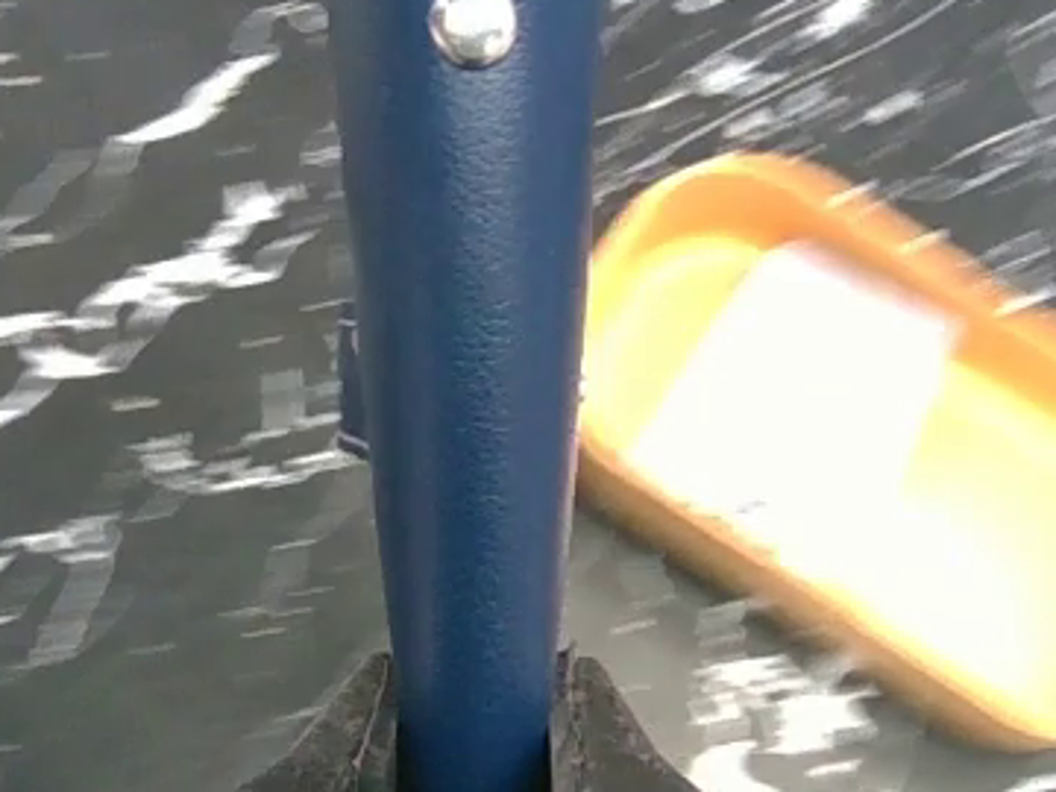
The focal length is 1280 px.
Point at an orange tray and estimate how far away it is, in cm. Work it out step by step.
Pixel: (869, 432)
Endpoints: (808, 625), (1012, 293)
Span in the image = sqrt((1012 - 808)^2 + (625 - 293)^2) = 390 px
Physical span ≈ 11.0 cm
Depth = focal length * physical span / span in the image = 1280 * 11.0 / 390 = 36.1 cm
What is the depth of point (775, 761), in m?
0.347
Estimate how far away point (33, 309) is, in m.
0.364
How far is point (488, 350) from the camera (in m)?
0.104
